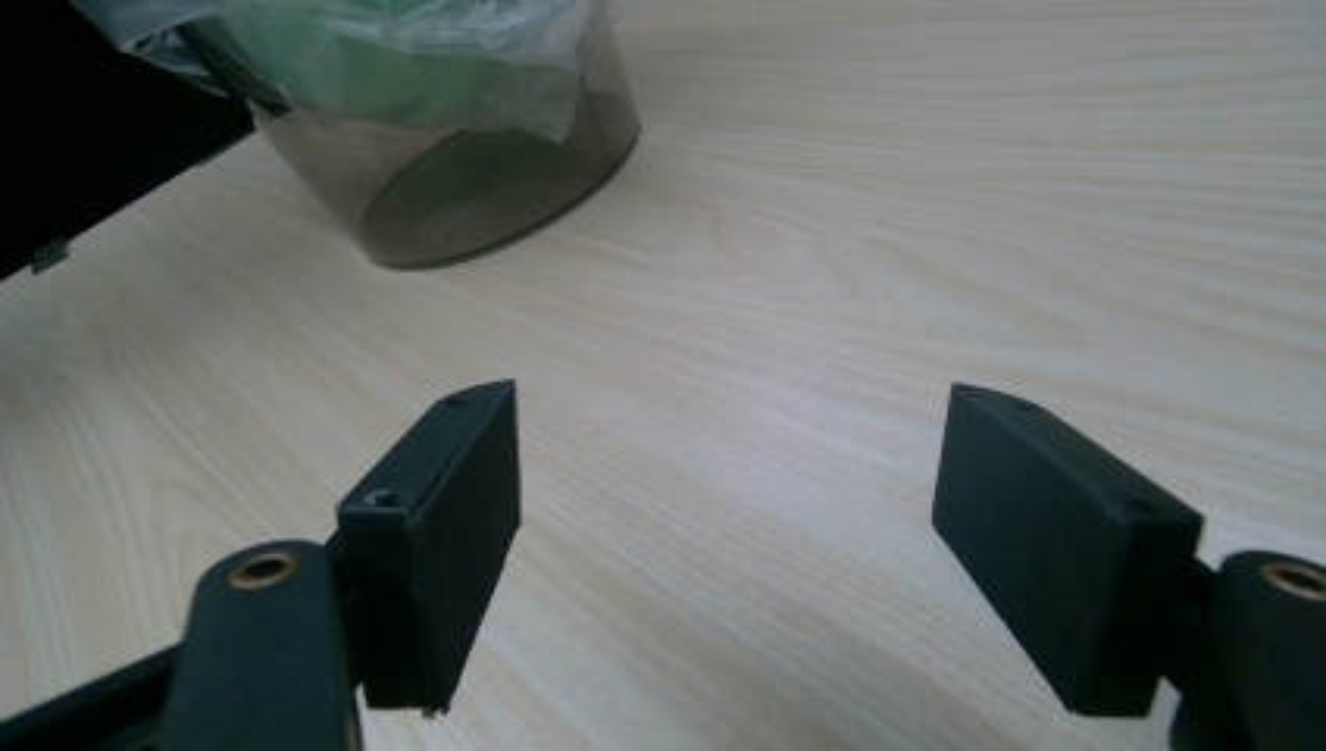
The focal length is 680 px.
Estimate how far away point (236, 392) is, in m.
0.256
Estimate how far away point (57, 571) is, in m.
0.214
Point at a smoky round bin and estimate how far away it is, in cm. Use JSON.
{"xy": [448, 148], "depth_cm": 24.1}
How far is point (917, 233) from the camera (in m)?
0.197
